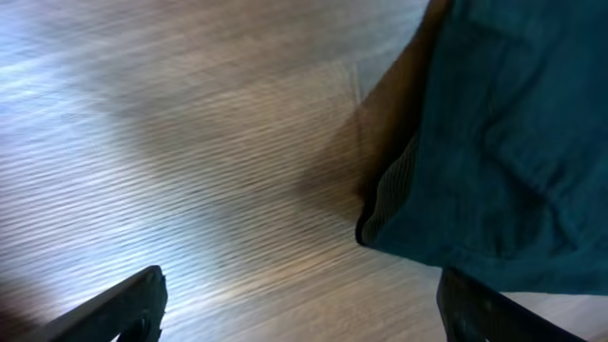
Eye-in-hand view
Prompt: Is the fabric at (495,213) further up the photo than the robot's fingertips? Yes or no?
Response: Yes.

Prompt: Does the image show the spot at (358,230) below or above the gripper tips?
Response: Above.

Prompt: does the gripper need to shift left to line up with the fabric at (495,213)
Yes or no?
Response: No.

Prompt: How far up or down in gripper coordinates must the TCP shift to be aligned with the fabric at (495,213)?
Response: 1.2 inches down.

